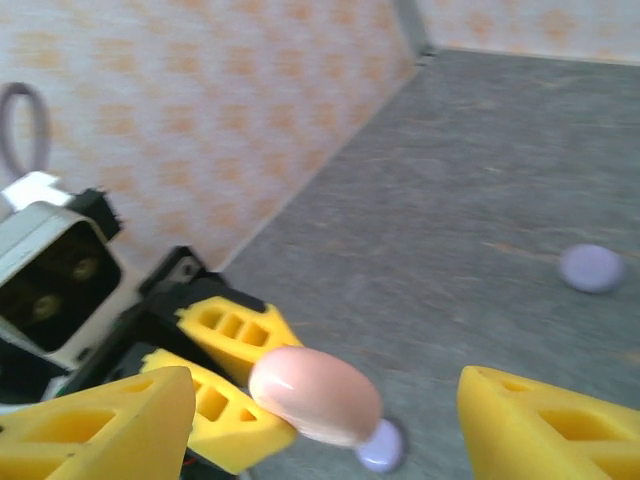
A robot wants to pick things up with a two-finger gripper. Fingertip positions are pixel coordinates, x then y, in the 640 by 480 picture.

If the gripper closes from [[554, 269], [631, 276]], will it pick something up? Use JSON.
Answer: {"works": true}

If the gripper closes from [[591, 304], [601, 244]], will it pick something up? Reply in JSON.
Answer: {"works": true}

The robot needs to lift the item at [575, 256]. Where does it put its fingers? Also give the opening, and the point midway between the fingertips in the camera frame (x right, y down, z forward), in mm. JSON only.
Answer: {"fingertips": [[550, 273], [635, 271]], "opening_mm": 70, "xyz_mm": [267, 36, 388]}

